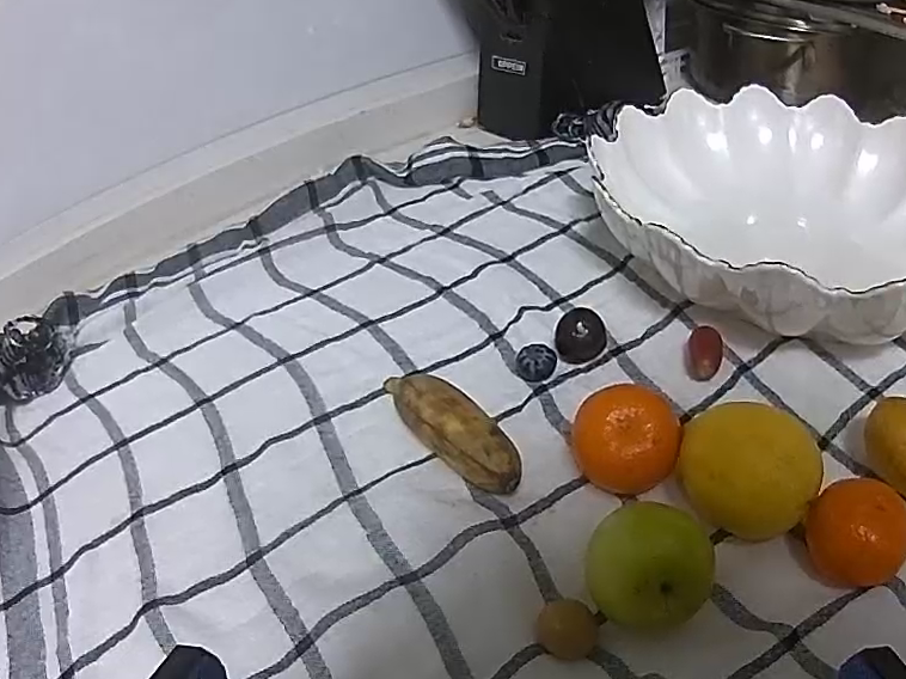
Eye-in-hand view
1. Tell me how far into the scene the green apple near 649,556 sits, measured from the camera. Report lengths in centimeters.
approx. 25.9 cm
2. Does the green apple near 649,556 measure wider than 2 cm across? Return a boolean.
true
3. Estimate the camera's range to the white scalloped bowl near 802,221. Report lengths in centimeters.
approx. 49.5 cm
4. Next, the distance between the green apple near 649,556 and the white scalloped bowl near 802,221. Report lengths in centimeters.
approx. 34.7 cm
